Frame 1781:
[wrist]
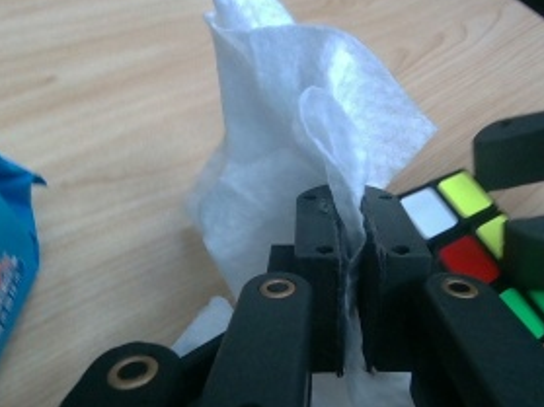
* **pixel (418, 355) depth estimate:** 61 mm
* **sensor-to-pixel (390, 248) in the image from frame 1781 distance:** 64 mm
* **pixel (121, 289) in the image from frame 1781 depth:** 150 mm
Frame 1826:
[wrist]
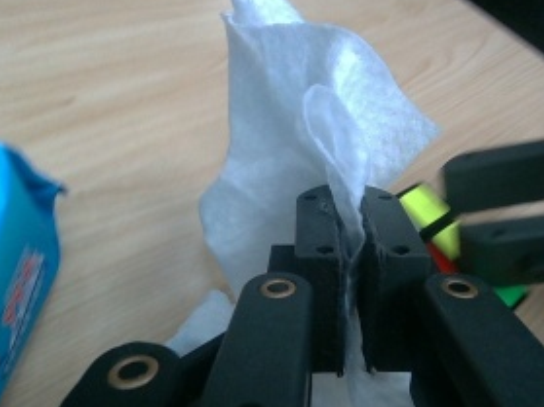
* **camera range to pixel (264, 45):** 94 mm
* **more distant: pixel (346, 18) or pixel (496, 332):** Pixel (346, 18)
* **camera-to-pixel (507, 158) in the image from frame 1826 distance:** 143 mm
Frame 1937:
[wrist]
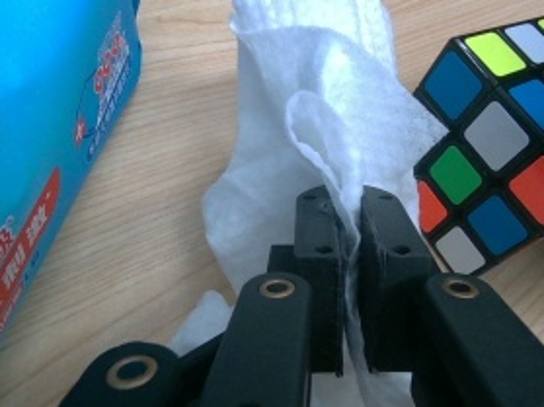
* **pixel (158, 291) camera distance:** 117 mm
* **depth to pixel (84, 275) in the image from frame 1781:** 150 mm
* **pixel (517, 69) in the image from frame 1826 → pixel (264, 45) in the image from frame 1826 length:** 350 mm
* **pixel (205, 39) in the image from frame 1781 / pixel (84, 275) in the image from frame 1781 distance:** 150 mm
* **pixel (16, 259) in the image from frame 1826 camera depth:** 126 mm
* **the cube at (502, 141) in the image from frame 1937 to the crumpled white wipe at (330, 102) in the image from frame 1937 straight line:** 51 mm
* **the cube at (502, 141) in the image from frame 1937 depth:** 105 mm
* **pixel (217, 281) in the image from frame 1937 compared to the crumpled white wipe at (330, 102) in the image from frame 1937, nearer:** The crumpled white wipe at (330, 102) in the image from frame 1937
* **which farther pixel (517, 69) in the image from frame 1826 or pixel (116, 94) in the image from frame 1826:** Pixel (517, 69) in the image from frame 1826
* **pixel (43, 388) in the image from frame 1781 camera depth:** 128 mm
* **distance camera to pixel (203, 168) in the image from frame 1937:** 140 mm
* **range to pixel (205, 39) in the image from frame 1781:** 241 mm
